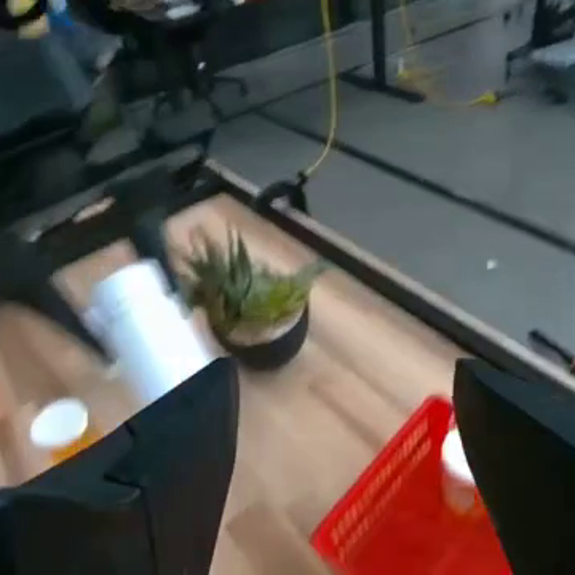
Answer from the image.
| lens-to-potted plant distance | 49.5 cm. |
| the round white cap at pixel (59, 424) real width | 4.6 cm. |
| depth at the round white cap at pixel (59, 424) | 42.2 cm. |
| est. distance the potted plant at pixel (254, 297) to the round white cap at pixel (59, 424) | 19.8 cm. |
